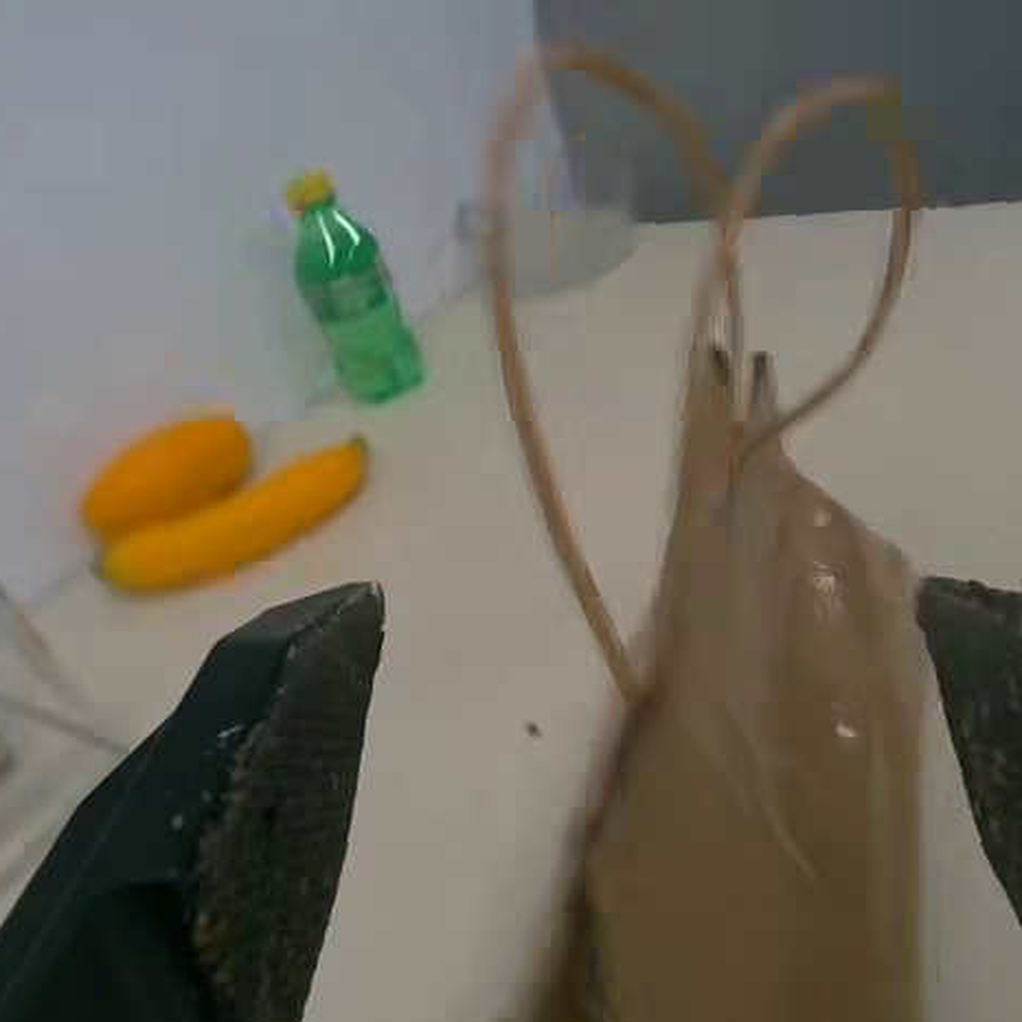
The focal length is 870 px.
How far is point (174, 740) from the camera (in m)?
0.067
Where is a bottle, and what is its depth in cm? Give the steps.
Location: (338, 268)
Opposite edges: (303, 175), (390, 398)
Size in pixels = √((390 − 303)² + (398 − 175)²) = 239 px
Physical size ≈ 15.9 cm
Depth = focal length × physical size ÷ size in pixels = 870 × 15.9 ÷ 239 = 57.9 cm
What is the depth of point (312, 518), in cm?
51.0
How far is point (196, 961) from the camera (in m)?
0.060
